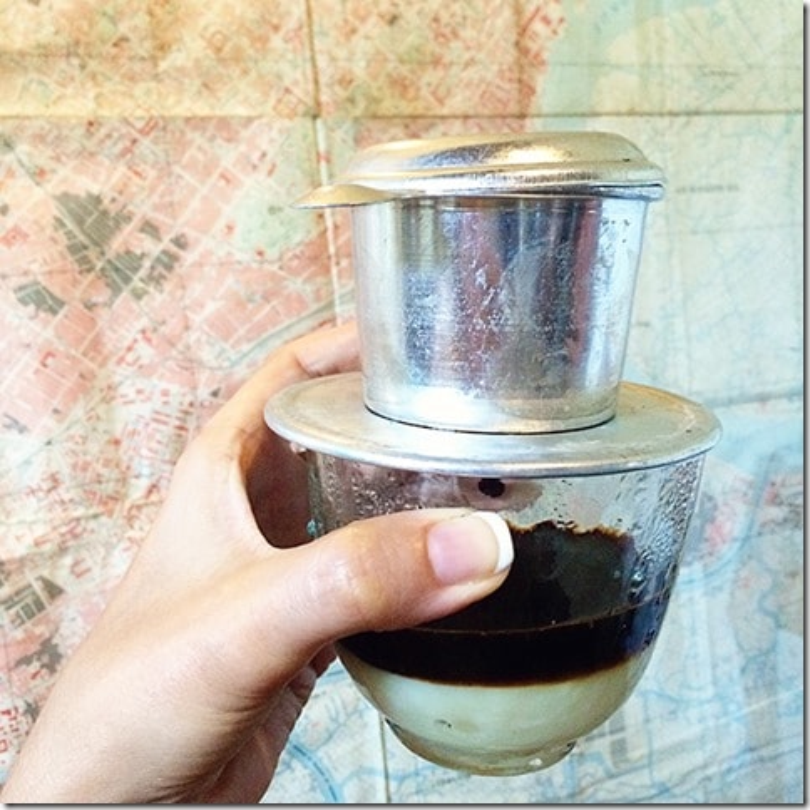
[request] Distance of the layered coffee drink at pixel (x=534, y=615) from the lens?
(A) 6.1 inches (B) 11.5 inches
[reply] B
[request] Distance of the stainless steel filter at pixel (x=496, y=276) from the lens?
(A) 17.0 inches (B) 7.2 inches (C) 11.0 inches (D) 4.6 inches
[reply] C
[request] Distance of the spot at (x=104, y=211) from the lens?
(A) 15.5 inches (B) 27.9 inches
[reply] A
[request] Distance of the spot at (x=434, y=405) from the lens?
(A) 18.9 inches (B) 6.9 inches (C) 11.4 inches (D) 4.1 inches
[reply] C
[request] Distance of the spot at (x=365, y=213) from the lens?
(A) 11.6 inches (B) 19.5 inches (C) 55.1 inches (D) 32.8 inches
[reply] A
